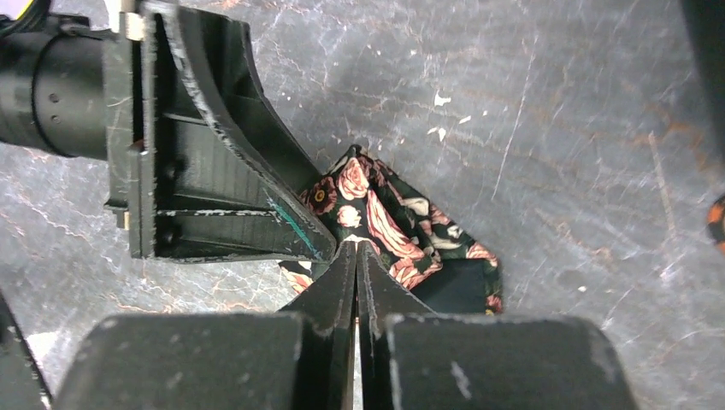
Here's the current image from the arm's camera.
<question>For this image, determine the depth of the surface at column 79, row 305.
A) 11.7 inches B) 24.5 inches</question>
<answer>A</answer>
<question>Quick one: depth of the surface at column 621, row 102?
A) 8.5 inches B) 17.4 inches</question>
<answer>A</answer>
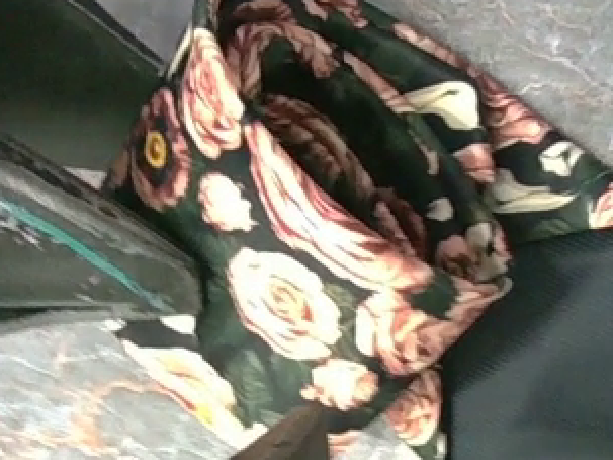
<question>For this image, determine the depth of the surface at column 90, row 203.
A) 2.7 inches B) 4.3 inches C) 6.8 inches</question>
<answer>C</answer>
<question>Quick one: depth of the surface at column 326, row 104?
A) 0.7 inches B) 3.3 inches C) 7.1 inches D) 1.5 inches</question>
<answer>C</answer>
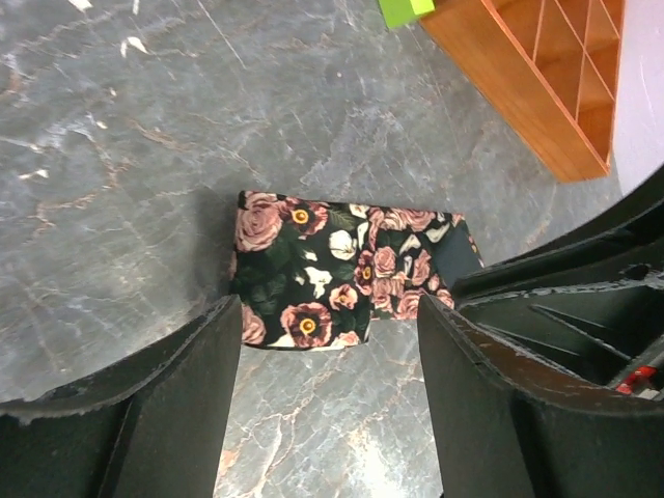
<question>For this image, determine the depth of the surface at column 402, row 65.
A) 5.7 inches B) 27.5 inches C) 12.5 inches D) 2.6 inches</question>
<answer>C</answer>
<question>Quick one: depth of the surface at column 330, row 341?
A) 13.4 inches B) 7.9 inches</question>
<answer>B</answer>
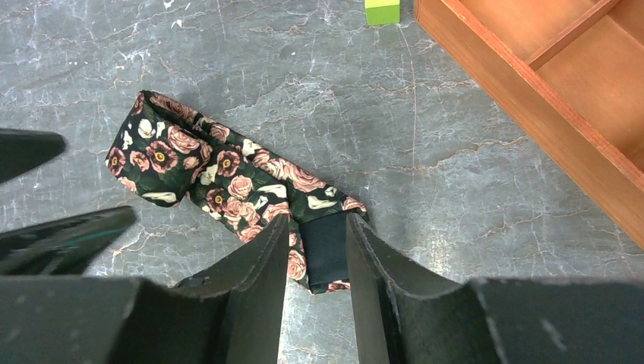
<question>For this image, determine the depth of the surface at column 299, row 224.
A) 18.2 inches B) 10.0 inches</question>
<answer>B</answer>
<question>Quick one: depth of the surface at column 271, row 164?
A) 10.4 inches B) 5.1 inches</question>
<answer>A</answer>
